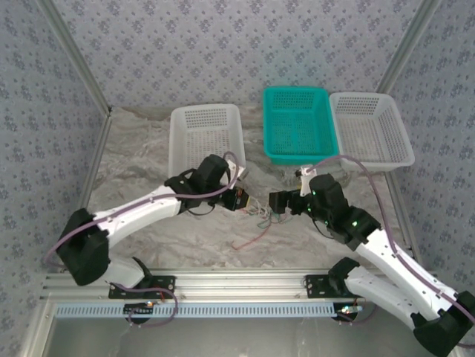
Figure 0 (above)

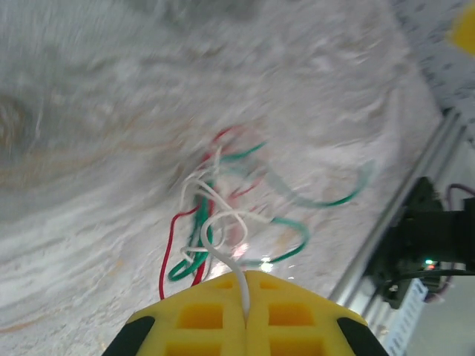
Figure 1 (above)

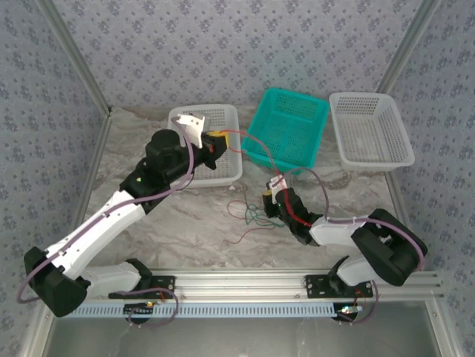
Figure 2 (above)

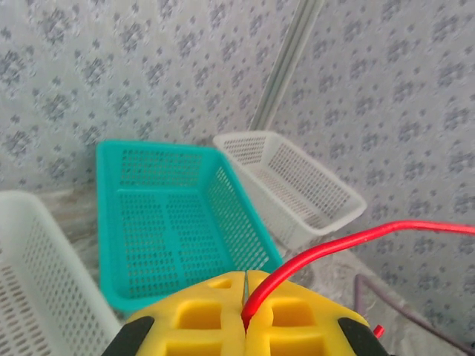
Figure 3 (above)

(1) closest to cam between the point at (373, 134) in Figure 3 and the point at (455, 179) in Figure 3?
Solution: the point at (455, 179) in Figure 3
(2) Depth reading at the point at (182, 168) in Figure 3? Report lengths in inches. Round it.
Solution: 25 inches
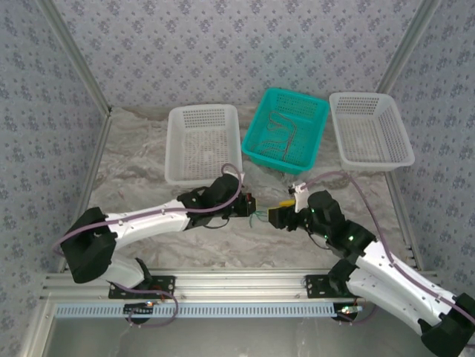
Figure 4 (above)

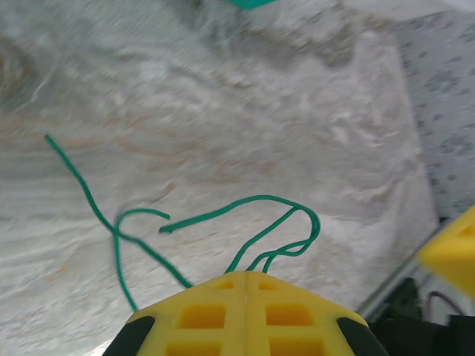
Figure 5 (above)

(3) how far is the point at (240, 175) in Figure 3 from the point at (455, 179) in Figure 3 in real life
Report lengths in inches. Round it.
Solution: 17 inches
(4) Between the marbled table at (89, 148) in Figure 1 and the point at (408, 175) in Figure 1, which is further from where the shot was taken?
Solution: the point at (408, 175) in Figure 1
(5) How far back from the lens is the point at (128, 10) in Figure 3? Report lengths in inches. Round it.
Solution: 18 inches
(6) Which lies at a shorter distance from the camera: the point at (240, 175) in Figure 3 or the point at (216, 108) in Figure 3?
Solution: the point at (240, 175) in Figure 3
